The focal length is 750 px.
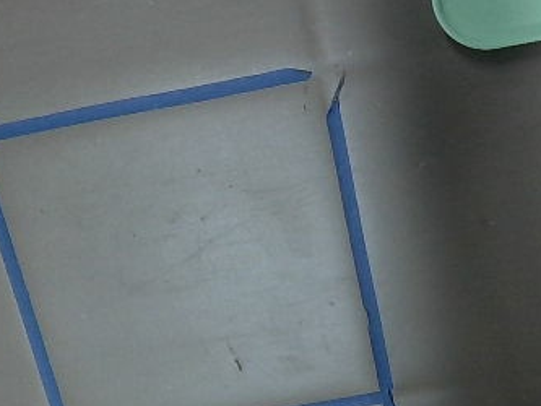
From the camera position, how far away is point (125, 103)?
50.8cm

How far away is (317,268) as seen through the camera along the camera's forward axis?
1.701 feet

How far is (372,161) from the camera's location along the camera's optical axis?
49.7 centimetres

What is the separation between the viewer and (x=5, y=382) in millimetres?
566

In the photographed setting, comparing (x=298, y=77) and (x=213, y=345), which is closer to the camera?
(x=298, y=77)

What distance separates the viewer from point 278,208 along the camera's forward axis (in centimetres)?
51.2

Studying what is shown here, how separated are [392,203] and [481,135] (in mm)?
75

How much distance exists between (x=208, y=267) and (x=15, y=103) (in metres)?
0.165

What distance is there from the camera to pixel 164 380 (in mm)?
551

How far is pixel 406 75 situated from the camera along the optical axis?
1.581 ft

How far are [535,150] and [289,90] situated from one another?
6.59 inches

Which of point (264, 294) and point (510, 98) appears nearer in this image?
point (510, 98)

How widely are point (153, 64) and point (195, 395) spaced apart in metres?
0.234

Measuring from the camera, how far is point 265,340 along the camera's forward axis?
0.535 metres

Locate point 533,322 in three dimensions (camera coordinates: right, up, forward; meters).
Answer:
(0.184, -0.084, 0.509)

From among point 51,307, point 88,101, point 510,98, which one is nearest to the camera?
point 510,98

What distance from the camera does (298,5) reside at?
1.576ft

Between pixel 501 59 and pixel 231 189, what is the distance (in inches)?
7.78

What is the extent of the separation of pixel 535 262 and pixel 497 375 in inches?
3.47

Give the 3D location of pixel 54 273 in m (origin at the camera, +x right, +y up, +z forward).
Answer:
(-0.147, -0.049, 0.542)

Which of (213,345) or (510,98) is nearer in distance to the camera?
(510,98)

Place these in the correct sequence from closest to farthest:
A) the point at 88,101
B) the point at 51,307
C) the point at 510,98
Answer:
1. the point at 510,98
2. the point at 88,101
3. the point at 51,307

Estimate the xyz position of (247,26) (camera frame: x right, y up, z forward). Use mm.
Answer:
(-14, 113, 487)
